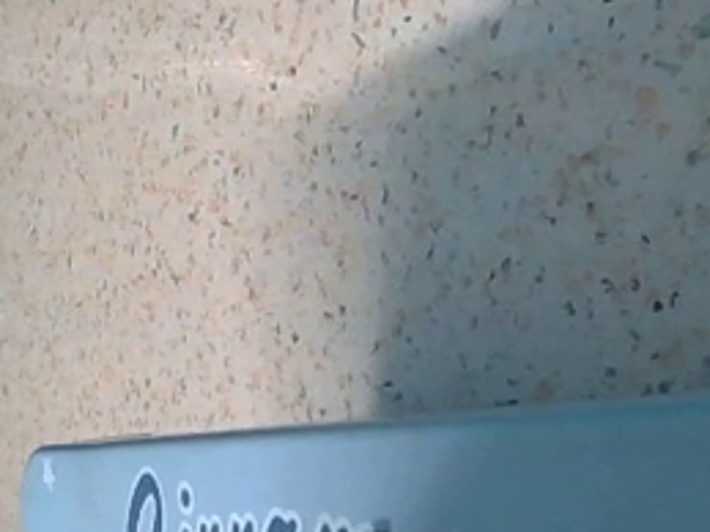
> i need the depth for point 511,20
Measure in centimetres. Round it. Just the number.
19
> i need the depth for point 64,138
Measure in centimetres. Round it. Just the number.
37
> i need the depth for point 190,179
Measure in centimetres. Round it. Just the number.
29
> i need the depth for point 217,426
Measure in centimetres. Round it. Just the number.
28
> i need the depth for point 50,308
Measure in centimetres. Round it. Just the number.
38
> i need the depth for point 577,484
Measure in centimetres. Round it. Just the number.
8
